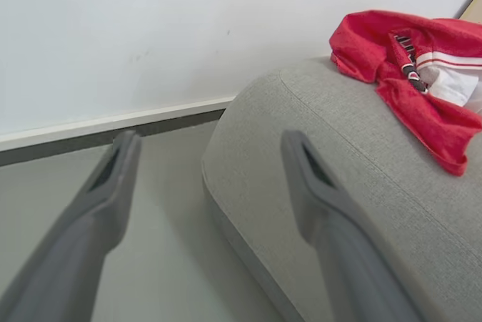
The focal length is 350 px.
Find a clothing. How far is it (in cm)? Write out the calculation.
Location: (437, 60)
Endpoints: (391, 109), (471, 22)
Apparent size = √((471 - 391)² + (109 - 22)²) = 118 px
Real size ≈ 14.6 cm
Distance from the camera = focal length × real size / apparent size = 350 × 14.6 / 118 = 43.3 cm
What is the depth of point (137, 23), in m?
0.586
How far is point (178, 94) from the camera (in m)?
0.774
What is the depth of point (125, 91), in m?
0.674
